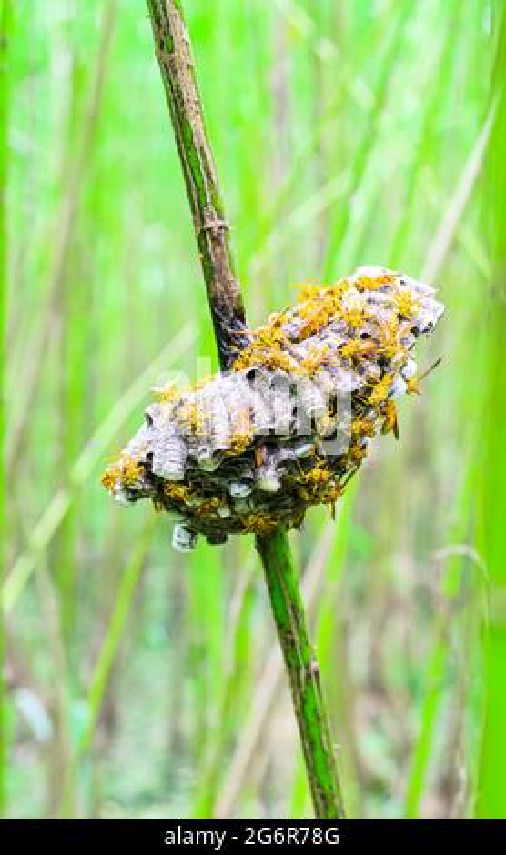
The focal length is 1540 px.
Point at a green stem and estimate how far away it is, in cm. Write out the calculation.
Location: (301, 672)
Endpoints: (272, 537), (333, 814)
Size in pixels = √((333 − 272)² + (814 − 537)²) = 284 px
Real size ≈ 9.0 cm
Depth = focal length × real size / size in pixels = 1540 × 9.0 / 284 = 48.8 cm
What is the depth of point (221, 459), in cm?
46.9
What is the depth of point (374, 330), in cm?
47.7
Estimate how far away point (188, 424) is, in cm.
47.1
